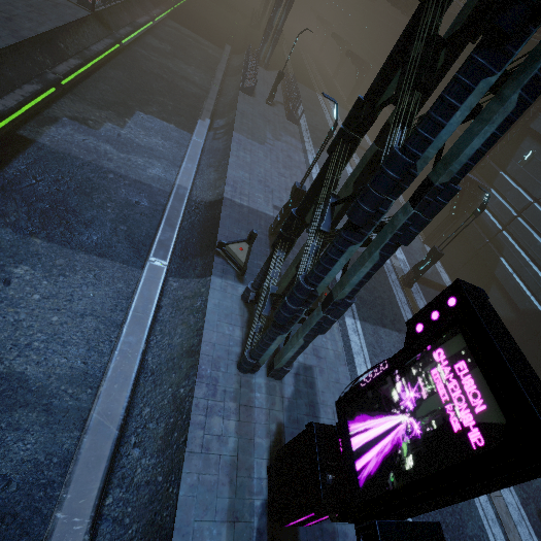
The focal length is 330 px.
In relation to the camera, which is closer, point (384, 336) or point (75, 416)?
point (75, 416)

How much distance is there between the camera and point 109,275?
10.8m

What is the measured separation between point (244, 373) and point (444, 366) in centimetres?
584

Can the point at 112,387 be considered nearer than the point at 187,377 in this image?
Yes

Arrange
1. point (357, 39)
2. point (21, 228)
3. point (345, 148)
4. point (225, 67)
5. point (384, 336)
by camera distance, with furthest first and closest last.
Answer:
point (357, 39), point (225, 67), point (384, 336), point (21, 228), point (345, 148)

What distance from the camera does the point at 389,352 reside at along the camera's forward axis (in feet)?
40.5

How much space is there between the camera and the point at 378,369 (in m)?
5.19

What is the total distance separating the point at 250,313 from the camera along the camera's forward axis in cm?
1070

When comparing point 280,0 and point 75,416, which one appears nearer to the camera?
point 75,416

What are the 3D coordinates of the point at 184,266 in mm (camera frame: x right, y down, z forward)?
(-3045, -85, 12183)

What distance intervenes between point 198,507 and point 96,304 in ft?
20.4

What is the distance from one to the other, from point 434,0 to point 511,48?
2221mm

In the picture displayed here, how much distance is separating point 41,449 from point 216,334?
4.54 metres

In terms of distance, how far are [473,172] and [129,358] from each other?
22.5 metres

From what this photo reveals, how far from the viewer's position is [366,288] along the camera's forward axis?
14.9m

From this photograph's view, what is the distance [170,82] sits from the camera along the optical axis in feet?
79.4

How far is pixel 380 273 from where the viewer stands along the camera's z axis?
16.5m

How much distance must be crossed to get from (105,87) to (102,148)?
6.48 metres

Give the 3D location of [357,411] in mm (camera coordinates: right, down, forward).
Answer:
(1515, 2476, 5493)

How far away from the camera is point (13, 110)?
13392 millimetres

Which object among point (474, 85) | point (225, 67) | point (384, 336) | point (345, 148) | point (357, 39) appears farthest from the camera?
point (357, 39)

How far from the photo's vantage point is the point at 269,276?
29.7 ft

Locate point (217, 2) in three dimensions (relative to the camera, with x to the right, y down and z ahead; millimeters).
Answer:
(-7856, -41080, 54624)
